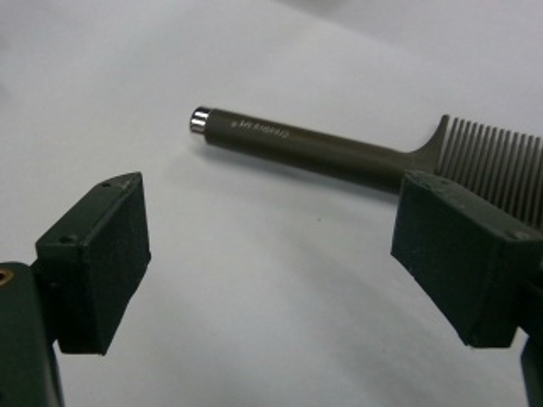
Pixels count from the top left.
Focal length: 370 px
**Is the surface at <504, 285> located more distant from the camera compared to the surface at <389, 163>?
(a) No
(b) Yes**
(a)

**Depth estimate for the surface at <204, 368>, please.
(a) 15.0 cm
(b) 32.2 cm**
(a)

**The comb at <328, 151> is how far from the camera?
(a) 30.5 cm
(b) 16.4 cm
(c) 8.9 cm
(d) 56.7 cm**
(b)

**Q: distance between the comb at <328, 151> and the surface at <504, 285>?
(a) 19.5 cm
(b) 37.9 cm
(c) 10.0 cm
(d) 5.2 cm**
(c)

**Depth of the surface at <457, 217> from the viewer?
(a) 37.6 cm
(b) 3.9 cm
(c) 17.7 cm
(d) 8.3 cm**
(d)

**At what distance from the camera does the surface at <418, 122> appear?
(a) 11.9 cm
(b) 18.0 cm
(c) 27.4 cm**
(b)

**whats closer to the camera the surface at <492, 380> or the surface at <136, 41>
(a) the surface at <136, 41>
(b) the surface at <492, 380>**
(b)

**How far from the surface at <204, 368> is the surface at <389, 163>?
(a) 18.4 cm
(b) 11.5 cm
(c) 29.3 cm**
(b)

